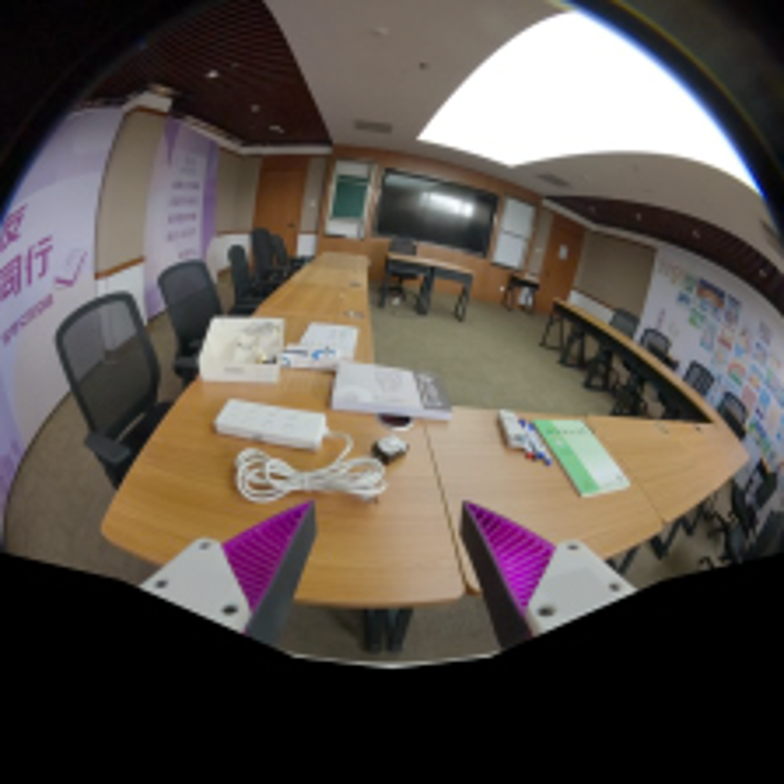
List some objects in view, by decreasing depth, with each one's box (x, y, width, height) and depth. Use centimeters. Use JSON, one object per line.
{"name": "wooden door", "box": [536, 214, 48, 101], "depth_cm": 537.6}
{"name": "whiteboard", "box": [494, 231, 34, 39], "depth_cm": 535.7}
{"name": "large black screen", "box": [374, 172, 123, 84], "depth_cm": 478.9}
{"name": "black office chair", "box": [382, 238, 42, 63], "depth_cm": 456.8}
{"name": "wooden door", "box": [256, 154, 52, 102], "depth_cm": 424.0}
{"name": "black office chair", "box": [584, 308, 56, 84], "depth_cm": 356.3}
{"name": "black office chair", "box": [270, 234, 42, 42], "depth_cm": 285.9}
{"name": "black office chair", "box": [252, 228, 38, 62], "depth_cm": 240.4}
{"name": "black office chair", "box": [228, 245, 42, 70], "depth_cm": 198.2}
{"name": "black office chair", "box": [158, 259, 66, 129], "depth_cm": 122.6}
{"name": "thick white book", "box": [332, 360, 120, 60], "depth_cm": 74.0}
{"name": "green book", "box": [532, 420, 98, 77], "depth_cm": 70.9}
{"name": "white box", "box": [200, 318, 84, 64], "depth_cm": 66.8}
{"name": "white power strip", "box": [214, 399, 112, 53], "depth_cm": 54.8}
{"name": "coiled white cable", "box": [234, 430, 154, 74], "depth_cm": 45.6}

